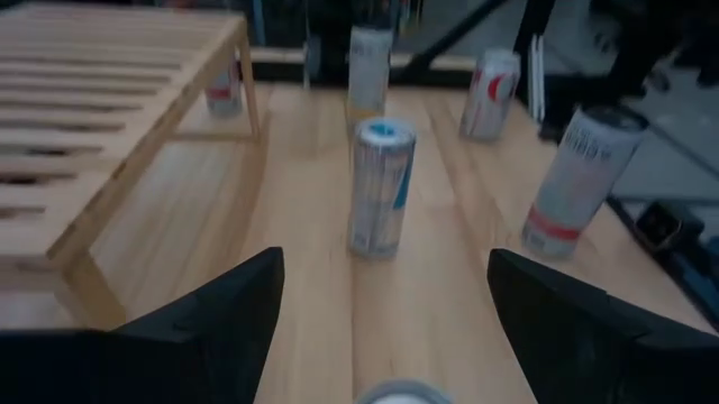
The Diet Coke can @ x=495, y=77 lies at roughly 51 cm from the camera.
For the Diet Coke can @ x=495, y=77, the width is 6 cm.
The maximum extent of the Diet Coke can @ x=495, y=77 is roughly 13 cm.
